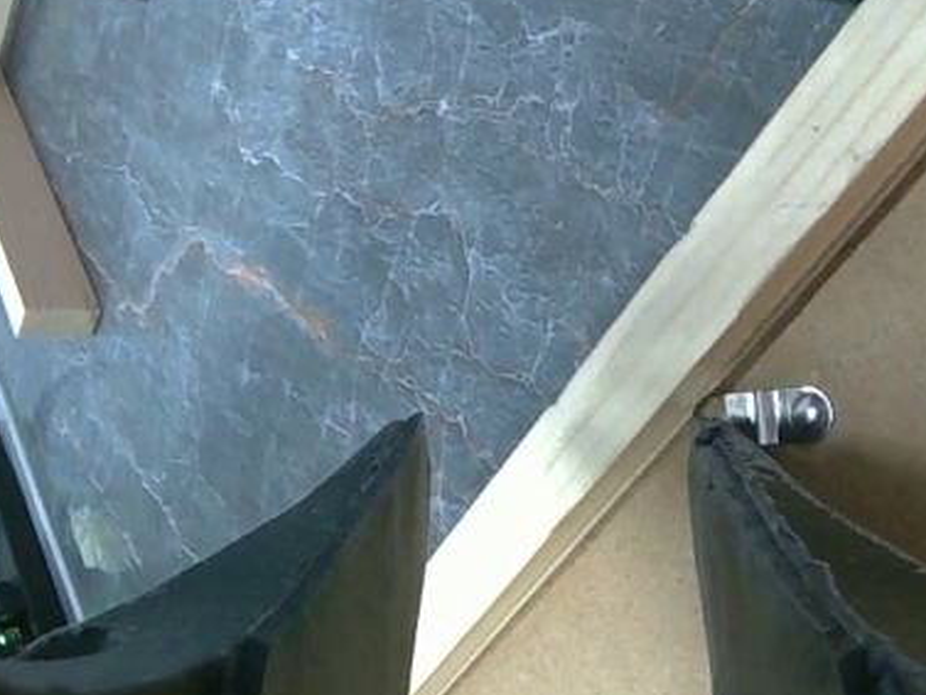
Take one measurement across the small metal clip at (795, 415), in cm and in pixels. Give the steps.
Physical span ~ 1.5 cm
Endpoints: (726, 421), (834, 412)
Apparent span = sqrt((834 - 726)**2 + (421 - 412)**2) = 108 px
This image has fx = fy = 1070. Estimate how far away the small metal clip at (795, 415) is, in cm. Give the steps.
Distance from the camera = focal length * physical span / apparent span = 1070 * 1.5 / 108 = 14.9 cm
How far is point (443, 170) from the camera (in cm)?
21.7
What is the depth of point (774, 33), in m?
0.16
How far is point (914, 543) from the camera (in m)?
0.13
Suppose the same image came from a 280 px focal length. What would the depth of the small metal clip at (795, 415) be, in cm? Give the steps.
Distance from the camera = focal length * physical span / apparent span = 280 * 1.5 / 108 = 3.9 cm
